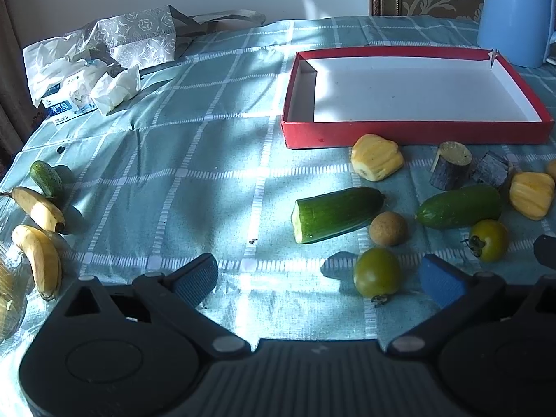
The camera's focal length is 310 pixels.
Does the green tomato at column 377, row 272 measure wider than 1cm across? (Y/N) Y.
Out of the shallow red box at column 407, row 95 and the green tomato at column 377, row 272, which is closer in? The green tomato.
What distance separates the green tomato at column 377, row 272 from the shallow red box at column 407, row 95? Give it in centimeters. 25.9cm.
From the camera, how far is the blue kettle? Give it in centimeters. 41.0cm.
